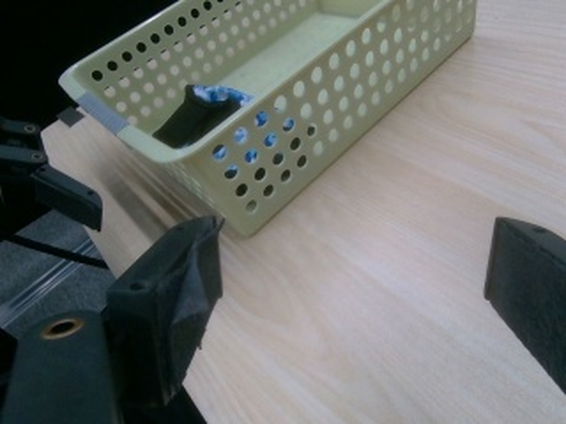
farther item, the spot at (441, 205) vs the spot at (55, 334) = the spot at (441, 205)
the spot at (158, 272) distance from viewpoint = 72 millimetres
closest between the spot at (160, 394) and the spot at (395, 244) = the spot at (160, 394)
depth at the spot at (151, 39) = 352 millimetres
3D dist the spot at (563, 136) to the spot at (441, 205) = 89 millimetres
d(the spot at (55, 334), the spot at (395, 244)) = 181 millimetres
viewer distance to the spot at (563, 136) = 220 millimetres
